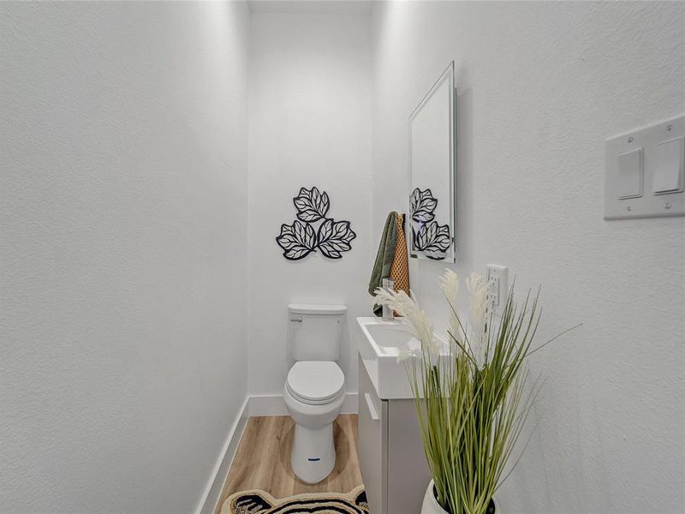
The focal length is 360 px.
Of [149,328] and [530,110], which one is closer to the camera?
[530,110]

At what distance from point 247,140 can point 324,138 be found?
543 mm

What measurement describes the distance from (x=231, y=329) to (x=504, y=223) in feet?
5.29

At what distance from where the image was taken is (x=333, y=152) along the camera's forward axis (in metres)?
2.55

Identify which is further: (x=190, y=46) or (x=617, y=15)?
(x=190, y=46)

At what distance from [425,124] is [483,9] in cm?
47

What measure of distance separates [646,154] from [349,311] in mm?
2131

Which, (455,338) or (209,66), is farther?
(209,66)

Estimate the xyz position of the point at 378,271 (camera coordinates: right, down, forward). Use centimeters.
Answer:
(20, 8, 199)

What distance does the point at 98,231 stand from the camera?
806 mm

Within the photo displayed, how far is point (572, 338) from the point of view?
2.22ft

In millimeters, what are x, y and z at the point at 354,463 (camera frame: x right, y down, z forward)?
(65, 1152, 1980)

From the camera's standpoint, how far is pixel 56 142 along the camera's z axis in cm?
68

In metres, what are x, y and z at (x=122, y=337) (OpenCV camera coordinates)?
(-0.56, 0.20, 0.89)

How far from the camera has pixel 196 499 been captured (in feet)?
4.64

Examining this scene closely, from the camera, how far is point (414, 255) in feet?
5.47

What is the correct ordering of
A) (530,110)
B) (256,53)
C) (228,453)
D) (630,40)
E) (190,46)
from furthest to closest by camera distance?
(256,53) > (228,453) > (190,46) > (530,110) > (630,40)

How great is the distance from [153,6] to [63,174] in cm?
69

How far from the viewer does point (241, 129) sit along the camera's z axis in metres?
2.26

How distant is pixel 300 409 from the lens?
5.81 feet

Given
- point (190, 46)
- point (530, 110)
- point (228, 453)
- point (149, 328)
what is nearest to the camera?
point (530, 110)

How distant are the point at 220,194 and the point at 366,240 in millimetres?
1119

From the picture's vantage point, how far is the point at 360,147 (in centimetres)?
257
